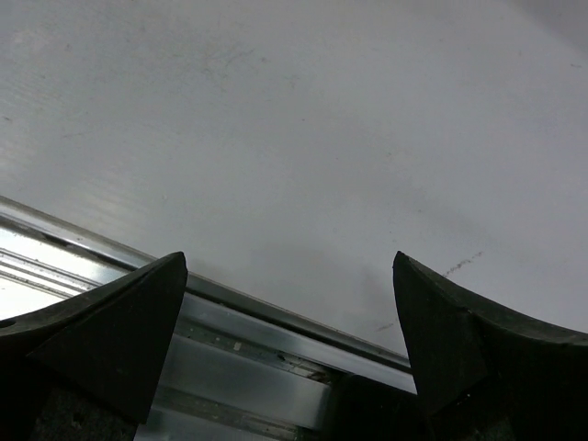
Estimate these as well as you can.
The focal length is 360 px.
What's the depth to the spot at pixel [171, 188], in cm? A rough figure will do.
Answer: 18 cm
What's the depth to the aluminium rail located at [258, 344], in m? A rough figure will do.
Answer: 0.18 m
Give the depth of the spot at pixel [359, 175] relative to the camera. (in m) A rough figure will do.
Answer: 0.23 m
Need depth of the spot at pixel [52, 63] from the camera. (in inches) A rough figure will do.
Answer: 7 in
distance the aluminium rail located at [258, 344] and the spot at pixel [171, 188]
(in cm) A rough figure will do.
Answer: 9 cm
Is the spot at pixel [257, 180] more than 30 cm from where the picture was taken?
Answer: no
